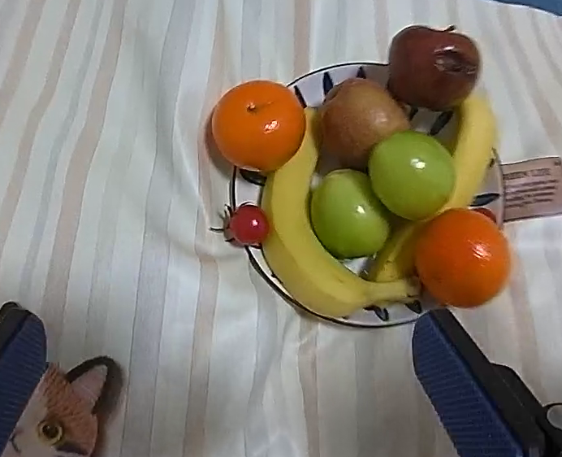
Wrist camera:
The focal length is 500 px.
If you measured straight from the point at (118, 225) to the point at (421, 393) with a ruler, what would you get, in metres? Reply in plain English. The point at (421, 393) lies at a distance from the point at (118, 225) of about 0.228 m.
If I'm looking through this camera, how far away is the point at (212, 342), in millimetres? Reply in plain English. The point at (212, 342) has a depth from the camera of 300 mm.
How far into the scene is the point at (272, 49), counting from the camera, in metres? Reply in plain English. Measured from the camera, the point at (272, 49) is 0.382 m away.
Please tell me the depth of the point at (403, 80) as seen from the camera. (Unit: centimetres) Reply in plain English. The distance between the lens and the point at (403, 80) is 31.0 cm.
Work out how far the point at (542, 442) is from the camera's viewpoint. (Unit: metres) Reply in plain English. In this image, the depth of the point at (542, 442) is roughly 0.076 m.
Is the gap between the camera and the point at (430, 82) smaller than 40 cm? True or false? true
